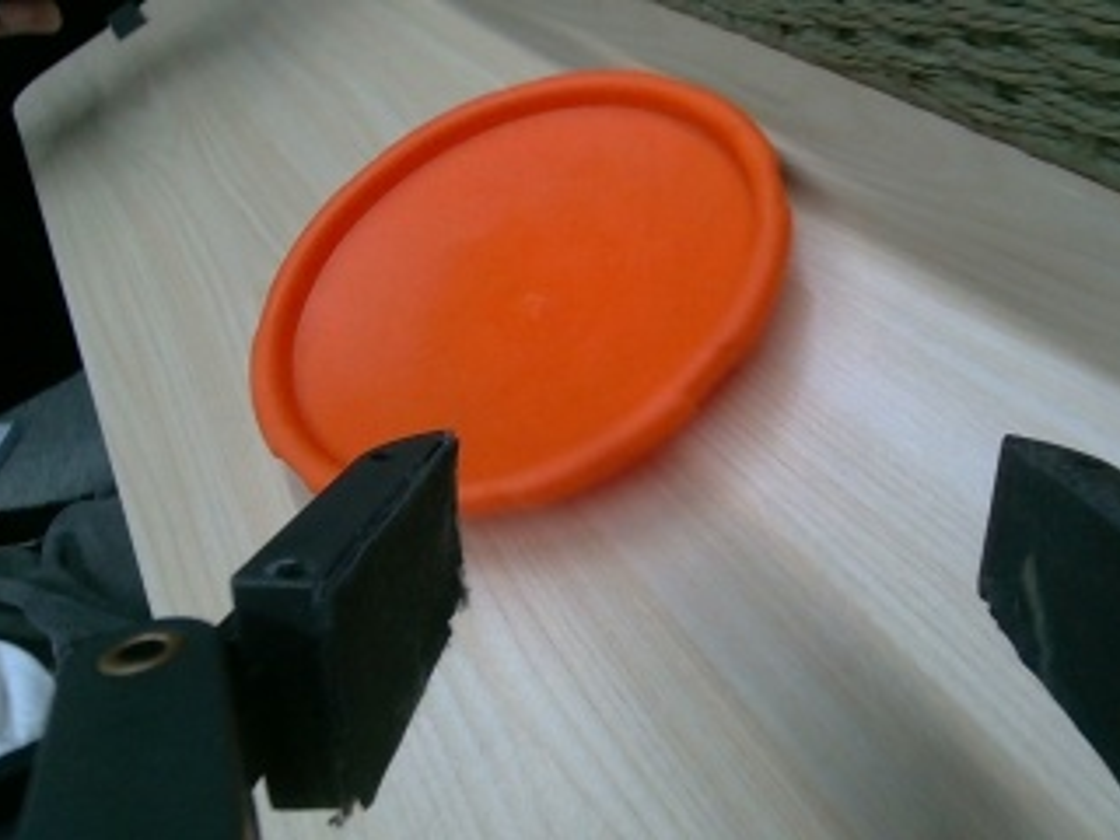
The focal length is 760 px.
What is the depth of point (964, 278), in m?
0.18
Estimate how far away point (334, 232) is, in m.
0.25
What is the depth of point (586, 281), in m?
0.21
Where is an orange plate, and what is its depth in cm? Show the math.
Position in the image: (526, 288)
Edges: (265, 426), (775, 171)
Size in the image = sqrt((775 - 265)**2 + (426 - 171)**2) = 570 px
True size ~ 14.8 cm
Distance = focal length * true size / size in the image = 760 * 14.8 / 570 = 19.7 cm
